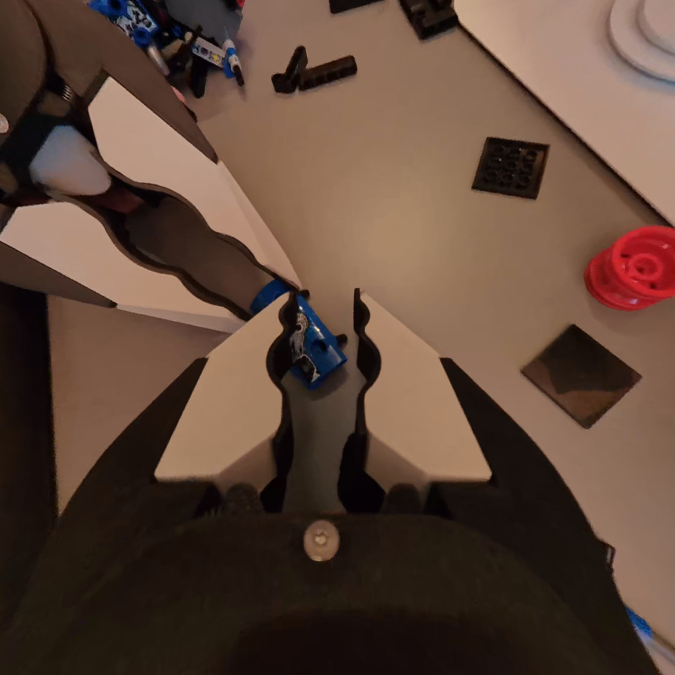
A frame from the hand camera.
1. What distance is there between pixel x=137, y=209 and pixel x=440, y=171? Give it in centimetres. Round it.
About 20 cm apart.
2. What distance is there between pixel x=407, y=173 and the partial assembly at x=172, y=20? Give it in centimetres. Round it.
About 18 cm apart.
3. What distance is there between the red wheel at x=641, y=268 and pixel x=386, y=225? Give it in centimetres. Round it.
About 11 cm apart.
4. What distance is there between pixel x=355, y=574 and pixel x=334, y=179? Give it in centimetres. Round it.
About 19 cm apart.
5. What's the depth to the partial assembly at x=172, y=20? Give it in centimetres. Round it.
About 19 cm.
